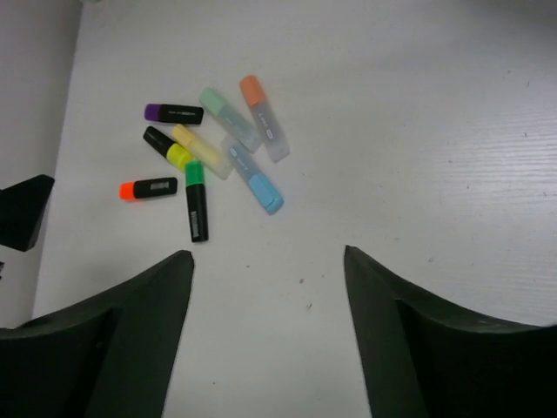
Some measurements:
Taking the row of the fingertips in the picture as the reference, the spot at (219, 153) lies above it.
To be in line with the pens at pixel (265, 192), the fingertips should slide 11mm to the left.
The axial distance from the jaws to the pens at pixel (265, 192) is 182mm.
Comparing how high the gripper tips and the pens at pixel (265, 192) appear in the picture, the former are lower.
